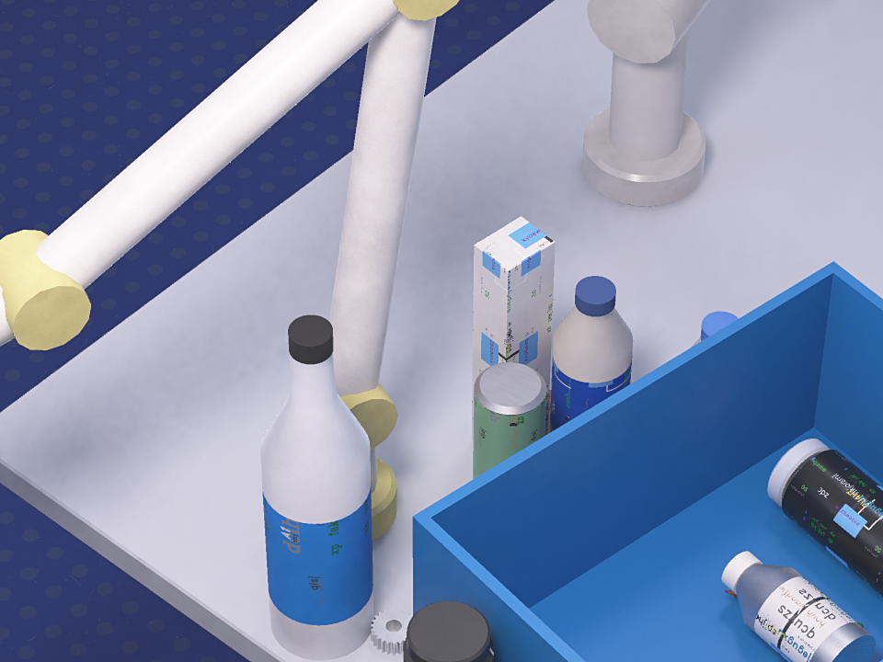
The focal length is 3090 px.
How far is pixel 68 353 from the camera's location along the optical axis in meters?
3.61

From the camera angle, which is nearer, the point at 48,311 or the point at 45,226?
the point at 48,311

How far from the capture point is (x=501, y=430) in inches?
88.37

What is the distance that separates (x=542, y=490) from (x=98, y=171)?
1750mm

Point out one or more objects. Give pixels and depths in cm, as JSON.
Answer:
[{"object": "jar", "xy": [833, 506], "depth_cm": 226.6}, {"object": "bottle", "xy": [317, 507], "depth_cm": 212.0}]

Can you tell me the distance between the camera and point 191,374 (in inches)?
96.10

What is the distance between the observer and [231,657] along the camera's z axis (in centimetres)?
329.0

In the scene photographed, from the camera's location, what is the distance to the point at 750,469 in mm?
2366

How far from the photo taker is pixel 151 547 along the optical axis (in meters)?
2.31

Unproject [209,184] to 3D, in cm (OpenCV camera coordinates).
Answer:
(-28.7, -18.1, 381.7)

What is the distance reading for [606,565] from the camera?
2.30 meters

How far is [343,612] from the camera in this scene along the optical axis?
7.237 ft

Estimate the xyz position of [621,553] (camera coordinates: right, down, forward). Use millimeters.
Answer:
(134, 167, 2305)

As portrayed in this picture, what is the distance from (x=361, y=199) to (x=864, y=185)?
643 mm

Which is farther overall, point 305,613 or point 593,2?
point 593,2

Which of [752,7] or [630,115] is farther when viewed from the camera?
[752,7]

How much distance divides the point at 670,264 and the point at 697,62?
25.9cm

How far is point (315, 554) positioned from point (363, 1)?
1.346 ft
